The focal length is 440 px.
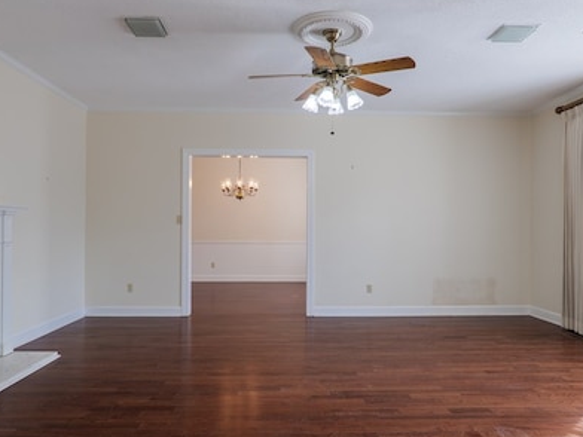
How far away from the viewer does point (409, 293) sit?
5.90 meters

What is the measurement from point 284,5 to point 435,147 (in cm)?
358

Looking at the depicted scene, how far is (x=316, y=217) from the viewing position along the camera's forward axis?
5873 millimetres

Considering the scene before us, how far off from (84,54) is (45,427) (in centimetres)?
300

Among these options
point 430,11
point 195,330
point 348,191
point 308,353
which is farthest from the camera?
point 348,191

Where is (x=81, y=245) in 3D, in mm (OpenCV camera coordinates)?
(-2692, 355, 5646)

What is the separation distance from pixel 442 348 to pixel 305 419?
2121mm

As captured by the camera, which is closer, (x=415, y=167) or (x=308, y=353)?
(x=308, y=353)

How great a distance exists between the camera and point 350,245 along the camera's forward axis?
19.3ft

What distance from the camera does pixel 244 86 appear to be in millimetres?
4822

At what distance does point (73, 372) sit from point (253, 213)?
665 cm

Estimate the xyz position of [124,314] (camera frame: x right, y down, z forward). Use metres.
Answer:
(-2.18, 1.25, 5.74)

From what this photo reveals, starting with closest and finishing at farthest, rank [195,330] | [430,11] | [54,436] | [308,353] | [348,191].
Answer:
[54,436]
[430,11]
[308,353]
[195,330]
[348,191]

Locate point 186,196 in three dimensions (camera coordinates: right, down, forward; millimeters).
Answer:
(-1367, -278, 5770)

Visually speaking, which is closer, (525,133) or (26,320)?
(26,320)

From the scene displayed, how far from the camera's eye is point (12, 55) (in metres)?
3.98

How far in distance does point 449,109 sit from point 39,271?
5.24 metres

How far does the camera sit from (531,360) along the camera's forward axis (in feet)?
12.9

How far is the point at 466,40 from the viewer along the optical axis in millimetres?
3604

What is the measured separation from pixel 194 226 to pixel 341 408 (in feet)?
25.2

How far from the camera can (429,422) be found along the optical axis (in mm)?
2660

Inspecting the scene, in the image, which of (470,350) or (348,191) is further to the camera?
(348,191)

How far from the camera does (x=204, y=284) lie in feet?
30.4
